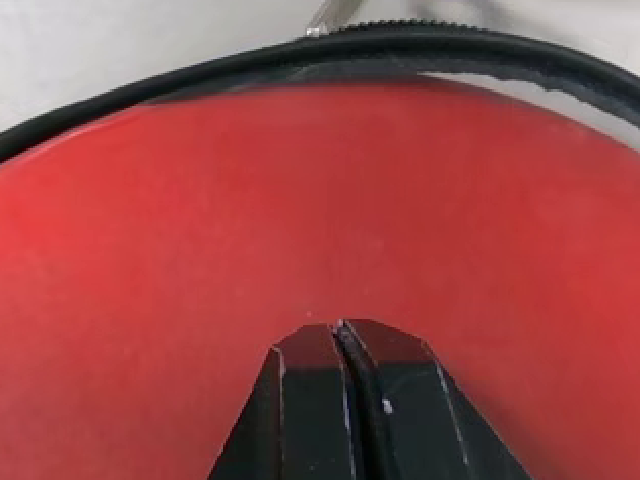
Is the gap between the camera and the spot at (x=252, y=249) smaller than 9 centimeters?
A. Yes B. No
B. No
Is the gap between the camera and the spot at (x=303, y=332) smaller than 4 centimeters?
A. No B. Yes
A. No
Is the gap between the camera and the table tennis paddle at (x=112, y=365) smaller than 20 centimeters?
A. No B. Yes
B. Yes
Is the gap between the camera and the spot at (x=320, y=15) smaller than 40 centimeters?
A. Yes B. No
A. Yes
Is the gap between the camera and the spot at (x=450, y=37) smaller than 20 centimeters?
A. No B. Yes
B. Yes
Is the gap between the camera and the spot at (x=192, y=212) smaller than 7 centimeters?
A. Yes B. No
B. No
